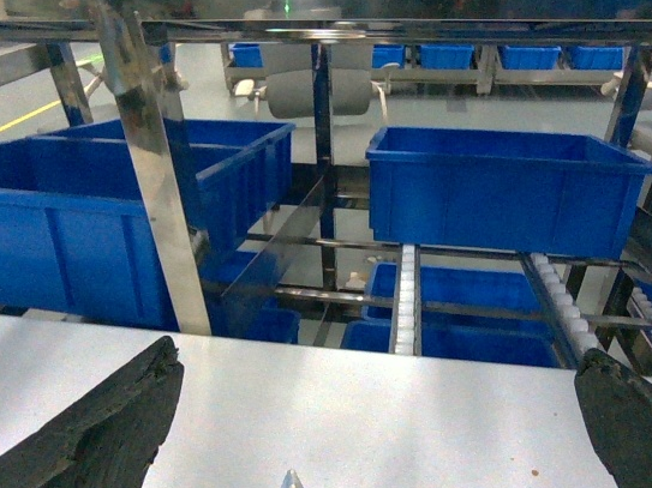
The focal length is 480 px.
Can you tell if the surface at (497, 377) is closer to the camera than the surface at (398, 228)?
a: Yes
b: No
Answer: a
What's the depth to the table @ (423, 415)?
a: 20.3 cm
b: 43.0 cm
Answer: b
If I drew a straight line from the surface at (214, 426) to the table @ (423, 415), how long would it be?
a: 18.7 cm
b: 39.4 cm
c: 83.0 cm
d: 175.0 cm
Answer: a
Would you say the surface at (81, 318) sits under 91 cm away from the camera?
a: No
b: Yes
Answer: b
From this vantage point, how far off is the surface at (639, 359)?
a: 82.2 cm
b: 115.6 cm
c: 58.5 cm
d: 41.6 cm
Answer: b
